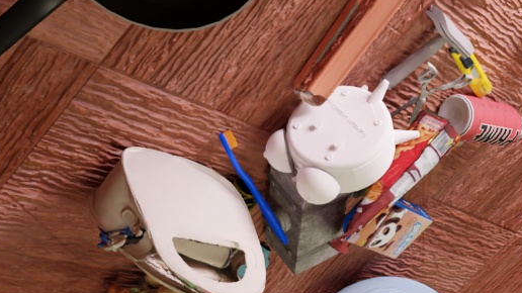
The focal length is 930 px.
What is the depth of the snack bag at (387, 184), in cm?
115.1
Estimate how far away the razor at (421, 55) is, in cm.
115.4
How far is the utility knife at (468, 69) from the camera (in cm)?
126.0
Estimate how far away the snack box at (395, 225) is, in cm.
140.2
